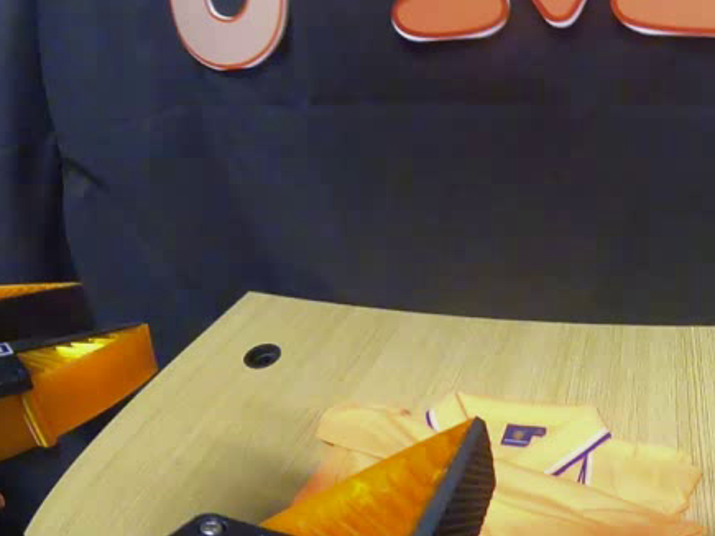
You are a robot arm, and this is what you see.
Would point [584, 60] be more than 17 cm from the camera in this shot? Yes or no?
yes
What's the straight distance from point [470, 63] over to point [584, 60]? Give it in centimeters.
10.5 cm
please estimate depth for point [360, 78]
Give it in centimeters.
50.7 cm
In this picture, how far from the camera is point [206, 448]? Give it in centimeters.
54.8 cm
